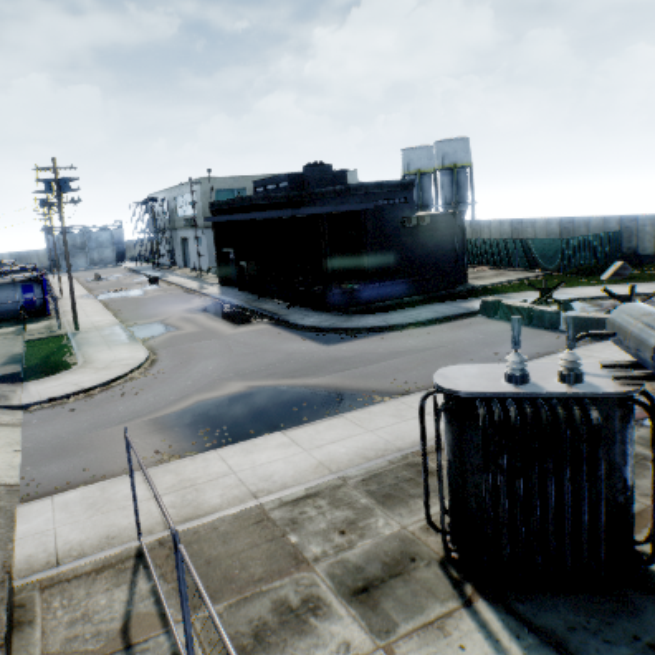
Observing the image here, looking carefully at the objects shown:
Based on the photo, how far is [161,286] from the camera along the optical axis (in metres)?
48.9

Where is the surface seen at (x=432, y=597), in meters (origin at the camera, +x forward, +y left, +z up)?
(8.34, -1.50, -3.93)

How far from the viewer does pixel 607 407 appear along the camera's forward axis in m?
7.92

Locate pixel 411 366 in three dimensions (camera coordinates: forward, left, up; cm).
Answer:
(1991, -298, -134)

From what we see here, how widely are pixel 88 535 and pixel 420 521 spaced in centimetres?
629

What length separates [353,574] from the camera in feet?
29.1

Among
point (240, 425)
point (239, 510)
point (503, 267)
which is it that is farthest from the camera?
point (503, 267)

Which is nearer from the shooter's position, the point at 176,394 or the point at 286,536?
the point at 286,536

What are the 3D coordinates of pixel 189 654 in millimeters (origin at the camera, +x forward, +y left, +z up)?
(6555, 1669, -3841)

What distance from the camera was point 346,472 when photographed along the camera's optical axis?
476 inches

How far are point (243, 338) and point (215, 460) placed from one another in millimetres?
13478

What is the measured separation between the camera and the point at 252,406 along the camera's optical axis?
1696 centimetres

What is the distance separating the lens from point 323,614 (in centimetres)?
809

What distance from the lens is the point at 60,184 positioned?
2790 centimetres

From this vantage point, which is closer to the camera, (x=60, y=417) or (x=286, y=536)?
(x=286, y=536)

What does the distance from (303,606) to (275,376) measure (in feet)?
39.0

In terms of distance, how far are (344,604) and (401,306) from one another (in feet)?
75.6

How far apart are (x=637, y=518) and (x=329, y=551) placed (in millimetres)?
5387

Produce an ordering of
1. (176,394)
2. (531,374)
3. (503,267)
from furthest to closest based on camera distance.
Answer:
(503,267), (176,394), (531,374)

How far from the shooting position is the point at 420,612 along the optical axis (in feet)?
26.4

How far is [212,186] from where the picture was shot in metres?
53.1

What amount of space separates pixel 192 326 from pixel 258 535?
21123 millimetres

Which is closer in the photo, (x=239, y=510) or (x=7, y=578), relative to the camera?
(x=7, y=578)
